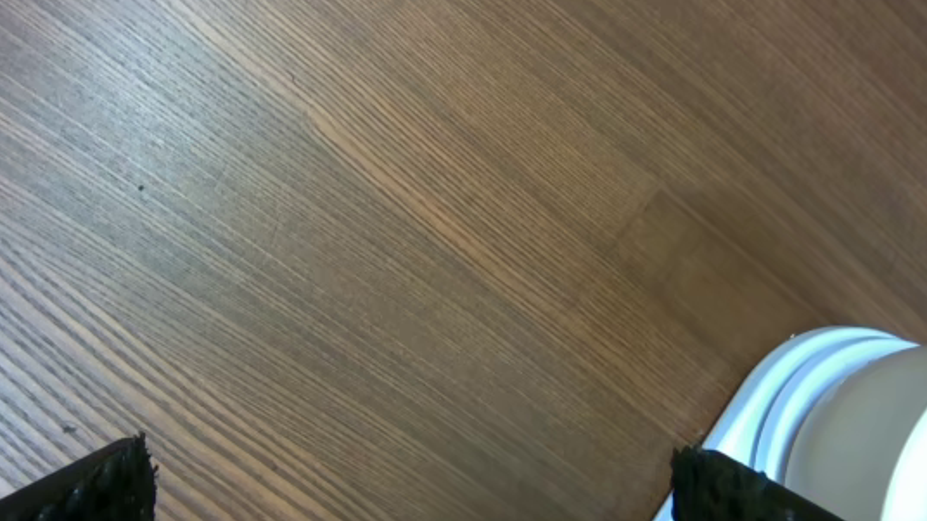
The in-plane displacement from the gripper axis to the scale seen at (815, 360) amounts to 19.8 centimeters right and 9.0 centimeters down.
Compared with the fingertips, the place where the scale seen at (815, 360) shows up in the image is higher.
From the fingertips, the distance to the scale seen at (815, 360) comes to 27.3 centimeters.
